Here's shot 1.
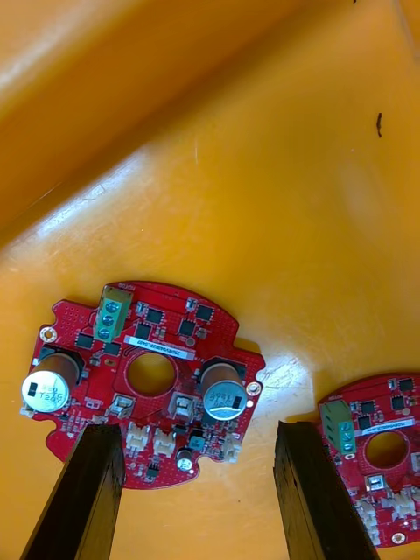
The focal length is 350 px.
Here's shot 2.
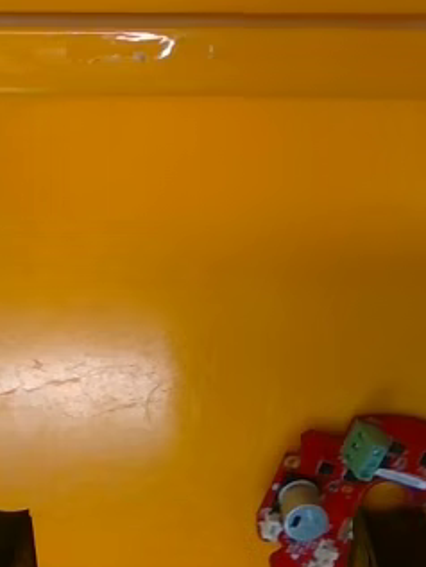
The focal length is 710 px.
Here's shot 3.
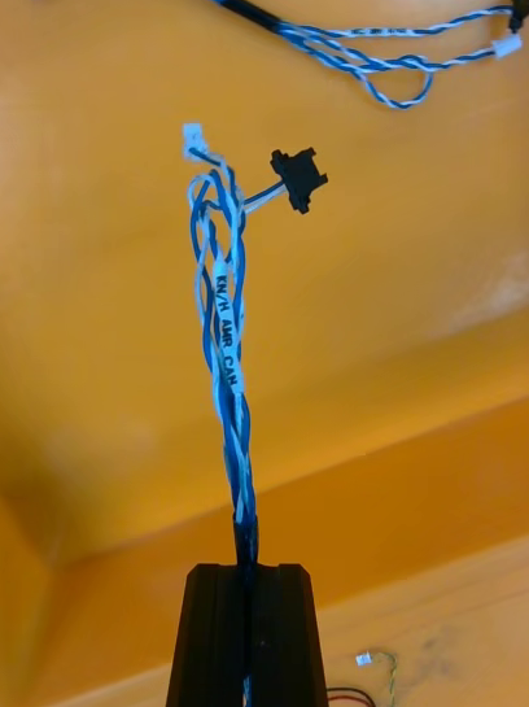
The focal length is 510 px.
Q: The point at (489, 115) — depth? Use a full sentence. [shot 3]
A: The point at (489, 115) has a depth from the camera of 18.8 cm.
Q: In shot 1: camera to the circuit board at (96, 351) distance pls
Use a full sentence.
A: Along the camera's viewing axis, the circuit board at (96, 351) is 13.3 cm out.
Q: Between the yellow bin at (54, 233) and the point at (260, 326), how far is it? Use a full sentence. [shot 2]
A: The real-world distance between the point at (260, 326) and the yellow bin at (54, 233) is approximately 7.9 cm.
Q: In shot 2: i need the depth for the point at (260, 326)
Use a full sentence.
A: Along the camera's viewing axis, the point at (260, 326) is 25.4 cm out.
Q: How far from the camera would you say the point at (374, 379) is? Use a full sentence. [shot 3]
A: The distance from the camera to the point at (374, 379) is 22.9 cm.
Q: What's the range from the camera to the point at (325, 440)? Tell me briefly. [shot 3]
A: The point at (325, 440) sits 23.9 cm from the camera.
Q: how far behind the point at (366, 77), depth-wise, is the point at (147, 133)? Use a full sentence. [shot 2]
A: With the point at (366, 77) set to zero depth, the point at (147, 133) sits at 7.1 cm.
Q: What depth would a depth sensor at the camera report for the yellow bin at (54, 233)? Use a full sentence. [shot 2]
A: The camera sees the yellow bin at (54, 233) at a depth of 23.5 cm.
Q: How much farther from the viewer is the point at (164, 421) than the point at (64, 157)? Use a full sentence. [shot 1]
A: Behind the point at (64, 157), at a greater camera distance, sits the point at (164, 421), by 2.3 cm.
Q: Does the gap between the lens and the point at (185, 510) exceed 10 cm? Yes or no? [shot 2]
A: yes
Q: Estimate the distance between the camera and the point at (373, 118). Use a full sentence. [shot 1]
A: Measured from the camera, the point at (373, 118) is 11.4 cm away.
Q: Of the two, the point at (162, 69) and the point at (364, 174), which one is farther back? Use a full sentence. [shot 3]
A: As for the point at (162, 69) and the point at (364, 174), the farther away is the point at (364, 174).
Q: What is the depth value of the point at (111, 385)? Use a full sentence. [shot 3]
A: Along the camera's viewing axis, the point at (111, 385) is 21.1 cm out.
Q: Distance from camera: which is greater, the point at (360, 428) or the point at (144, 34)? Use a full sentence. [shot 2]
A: Given the point at (360, 428) and the point at (144, 34), the farther one from the lens is the point at (360, 428).
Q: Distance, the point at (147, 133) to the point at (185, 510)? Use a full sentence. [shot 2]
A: A string stretched from the point at (147, 133) to the point at (185, 510) would measure 16.1 cm.
